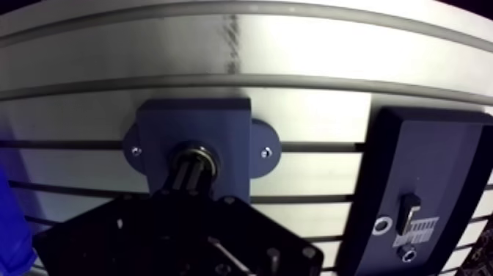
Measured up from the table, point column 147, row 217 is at 10 cm.
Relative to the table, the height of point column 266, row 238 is 11 cm.
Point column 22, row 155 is 0 cm above the table.
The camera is 19 cm above the table.
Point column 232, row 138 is 2 cm above the table.
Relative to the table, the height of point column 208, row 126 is 2 cm.
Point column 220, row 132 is 2 cm above the table.
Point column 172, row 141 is 2 cm above the table.
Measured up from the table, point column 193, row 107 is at 2 cm.
